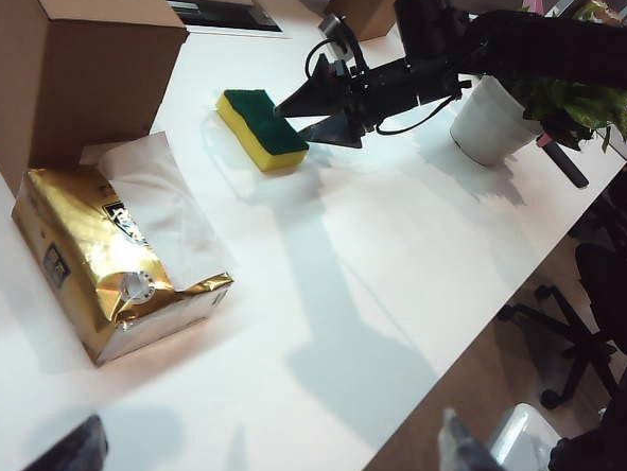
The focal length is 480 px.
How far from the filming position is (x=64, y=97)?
313 mm

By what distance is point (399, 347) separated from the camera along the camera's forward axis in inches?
19.99

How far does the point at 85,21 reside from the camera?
279 millimetres

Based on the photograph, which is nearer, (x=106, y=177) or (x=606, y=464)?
(x=106, y=177)

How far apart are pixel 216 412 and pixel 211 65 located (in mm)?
462

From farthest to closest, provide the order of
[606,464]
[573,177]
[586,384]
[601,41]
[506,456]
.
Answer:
[586,384] > [573,177] > [506,456] > [606,464] > [601,41]

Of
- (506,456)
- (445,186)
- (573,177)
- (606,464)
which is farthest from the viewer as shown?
(573,177)

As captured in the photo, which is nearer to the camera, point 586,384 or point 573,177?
point 573,177

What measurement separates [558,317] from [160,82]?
2532 millimetres

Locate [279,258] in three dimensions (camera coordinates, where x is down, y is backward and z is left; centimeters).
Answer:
(2.4, -49.5, 3.5)

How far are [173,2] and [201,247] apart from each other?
1.570 ft

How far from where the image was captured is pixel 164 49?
12.98 inches

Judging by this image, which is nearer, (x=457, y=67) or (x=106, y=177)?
(x=106, y=177)

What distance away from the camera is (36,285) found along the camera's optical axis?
349mm

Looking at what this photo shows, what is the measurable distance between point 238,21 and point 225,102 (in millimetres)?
263

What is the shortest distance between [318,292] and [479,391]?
152.6cm

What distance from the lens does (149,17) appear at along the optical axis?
311 mm

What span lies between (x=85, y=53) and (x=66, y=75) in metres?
0.02

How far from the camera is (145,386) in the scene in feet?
1.14

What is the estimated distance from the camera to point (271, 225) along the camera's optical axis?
51.8 centimetres

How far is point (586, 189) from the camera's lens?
3.979ft

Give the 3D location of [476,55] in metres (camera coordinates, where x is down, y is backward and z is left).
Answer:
(-0.178, -0.479, -0.162)

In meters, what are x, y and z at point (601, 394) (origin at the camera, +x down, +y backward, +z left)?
(0.733, -2.210, -1.327)
